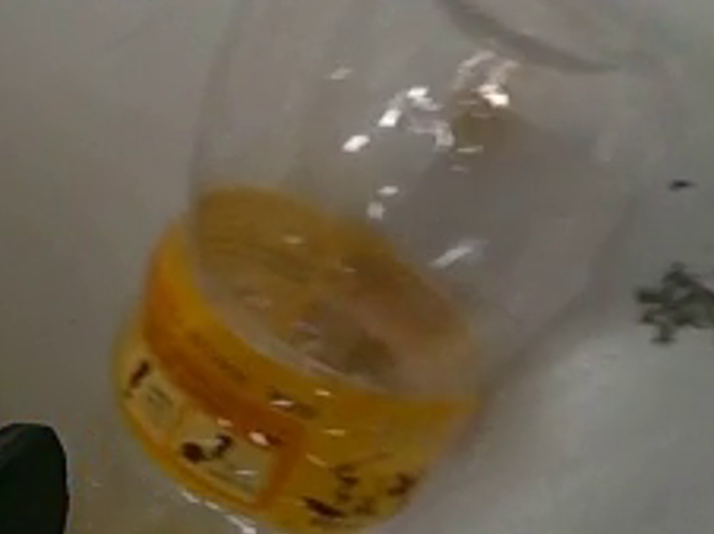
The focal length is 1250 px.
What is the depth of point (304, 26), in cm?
22.1
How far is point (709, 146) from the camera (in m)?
0.208
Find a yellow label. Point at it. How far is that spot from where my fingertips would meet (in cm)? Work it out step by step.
Where the fingertips would meet: at (394, 463), depth ≈ 14.9 cm
Yellow label: at (314, 440), depth ≈ 17.8 cm
Ahead = object depth − fingertip depth = 17.8 − 14.9 = 2.9 cm
Right of the fingertips ≈ -1.3 cm
Down from the fingertips ≈ 0.0 cm
Straight-line distance = √(ahead² + right² + down²) = √(2.9² + (-1.3)² + 0.0²) = 3.2 cm
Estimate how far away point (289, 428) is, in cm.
17.6
